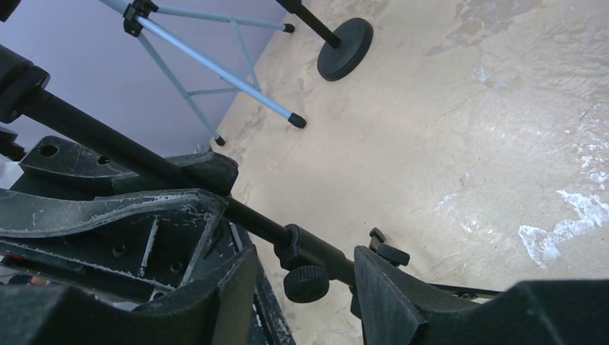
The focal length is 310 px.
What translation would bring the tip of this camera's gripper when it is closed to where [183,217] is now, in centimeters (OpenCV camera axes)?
(-5.1, -1.9, -1.6)

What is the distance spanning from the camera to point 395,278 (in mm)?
94

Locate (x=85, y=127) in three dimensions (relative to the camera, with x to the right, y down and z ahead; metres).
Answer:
(-0.078, -0.017, 0.107)

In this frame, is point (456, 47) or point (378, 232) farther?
point (456, 47)

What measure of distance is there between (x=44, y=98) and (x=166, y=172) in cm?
4.5

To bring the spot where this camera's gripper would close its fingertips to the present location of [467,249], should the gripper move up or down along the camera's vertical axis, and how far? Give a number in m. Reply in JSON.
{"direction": "down", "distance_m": 0.025}

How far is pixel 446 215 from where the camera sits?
0.937 ft

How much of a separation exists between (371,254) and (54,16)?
32.04 inches

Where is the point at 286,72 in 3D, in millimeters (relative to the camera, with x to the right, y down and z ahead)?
(-49, -217, 654)

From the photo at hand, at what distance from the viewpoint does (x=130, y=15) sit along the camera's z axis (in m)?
0.482

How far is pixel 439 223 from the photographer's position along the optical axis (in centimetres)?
28.8

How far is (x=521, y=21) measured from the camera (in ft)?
0.986

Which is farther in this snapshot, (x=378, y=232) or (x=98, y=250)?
(x=378, y=232)

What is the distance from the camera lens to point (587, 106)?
23.4 cm

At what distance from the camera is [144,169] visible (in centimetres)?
12.1

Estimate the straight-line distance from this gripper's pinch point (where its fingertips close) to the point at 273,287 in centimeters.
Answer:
31.3

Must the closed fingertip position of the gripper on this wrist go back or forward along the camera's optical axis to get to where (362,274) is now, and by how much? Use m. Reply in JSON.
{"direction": "back", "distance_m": 0.028}

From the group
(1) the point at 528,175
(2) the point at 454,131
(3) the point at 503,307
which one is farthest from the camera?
(2) the point at 454,131

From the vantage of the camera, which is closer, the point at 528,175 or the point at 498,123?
the point at 528,175

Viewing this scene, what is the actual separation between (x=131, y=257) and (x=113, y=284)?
22 millimetres

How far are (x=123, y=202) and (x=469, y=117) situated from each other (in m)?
0.300

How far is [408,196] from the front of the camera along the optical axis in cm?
32.3

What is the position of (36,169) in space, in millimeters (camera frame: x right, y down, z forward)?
(-139, -4, 156)

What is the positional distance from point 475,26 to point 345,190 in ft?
0.772

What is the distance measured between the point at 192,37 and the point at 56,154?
67.9 centimetres

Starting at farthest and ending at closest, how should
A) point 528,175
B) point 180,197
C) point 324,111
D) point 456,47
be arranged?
1. point 324,111
2. point 456,47
3. point 528,175
4. point 180,197

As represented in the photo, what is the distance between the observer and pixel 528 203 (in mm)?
240
